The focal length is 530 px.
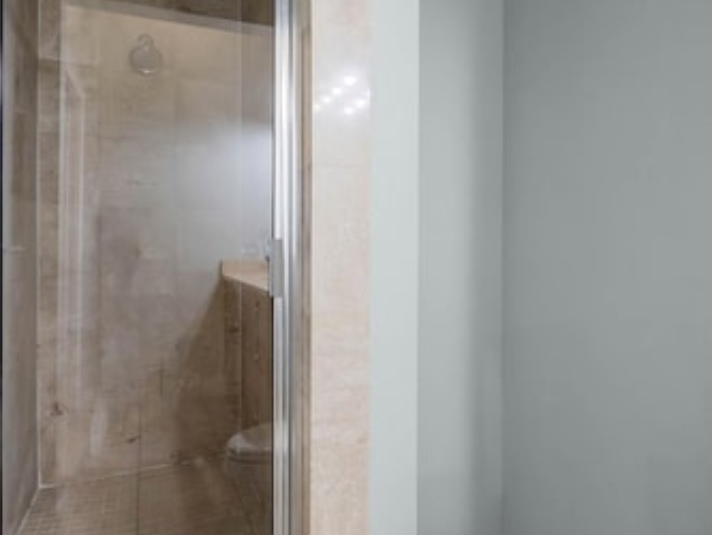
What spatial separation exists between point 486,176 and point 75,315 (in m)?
1.20

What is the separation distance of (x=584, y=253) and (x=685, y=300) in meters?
0.31

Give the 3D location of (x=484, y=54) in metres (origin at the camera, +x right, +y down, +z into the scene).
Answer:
(0.43, -0.69, 1.66)

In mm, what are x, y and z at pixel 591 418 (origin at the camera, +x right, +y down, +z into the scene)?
(642, 405, 1376)

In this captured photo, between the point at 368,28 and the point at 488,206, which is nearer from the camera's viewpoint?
the point at 368,28

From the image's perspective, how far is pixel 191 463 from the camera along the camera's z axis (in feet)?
4.14

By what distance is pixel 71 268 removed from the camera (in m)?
1.18

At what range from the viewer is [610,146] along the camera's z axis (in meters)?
1.30

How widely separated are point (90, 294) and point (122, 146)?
1.05 ft

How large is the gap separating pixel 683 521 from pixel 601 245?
2.18 feet

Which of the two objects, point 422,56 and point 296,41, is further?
point 422,56

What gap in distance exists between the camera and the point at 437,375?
64.7 inches

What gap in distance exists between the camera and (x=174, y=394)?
125cm

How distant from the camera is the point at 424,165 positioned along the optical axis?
1.60 metres

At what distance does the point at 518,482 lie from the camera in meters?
1.66

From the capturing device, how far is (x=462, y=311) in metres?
1.67

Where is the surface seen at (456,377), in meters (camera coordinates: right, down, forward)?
(0.33, 0.35, 1.67)

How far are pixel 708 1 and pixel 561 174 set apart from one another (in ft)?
1.77

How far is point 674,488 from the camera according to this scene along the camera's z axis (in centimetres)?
115

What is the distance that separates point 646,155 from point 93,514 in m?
1.49
